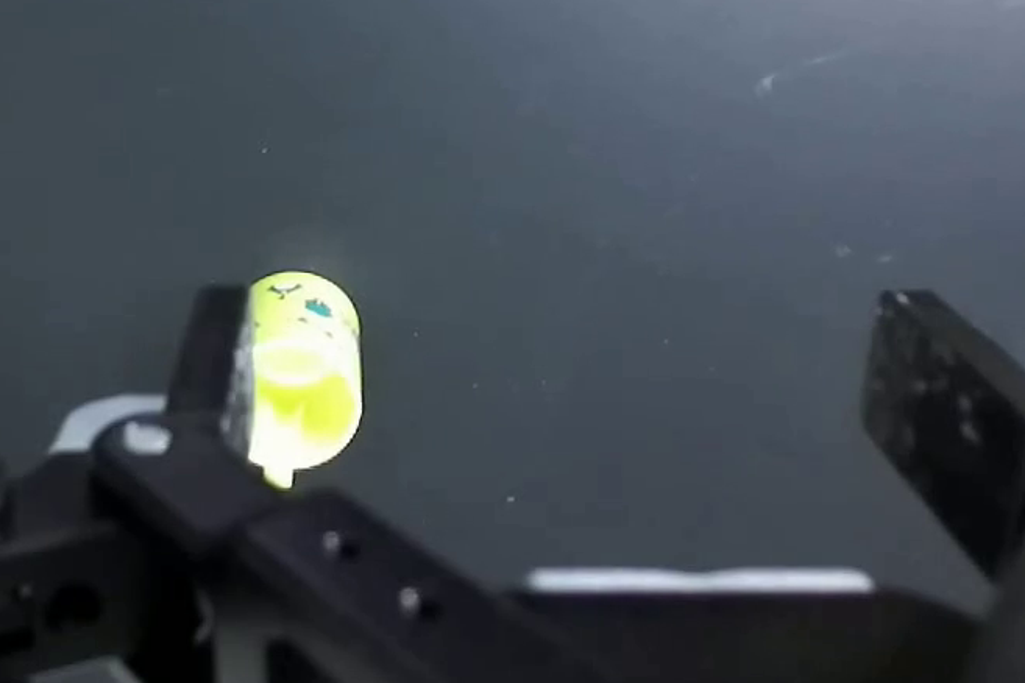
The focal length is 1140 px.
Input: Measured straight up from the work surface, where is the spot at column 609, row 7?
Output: 0.0 centimeters
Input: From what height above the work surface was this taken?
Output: 66.2 centimeters
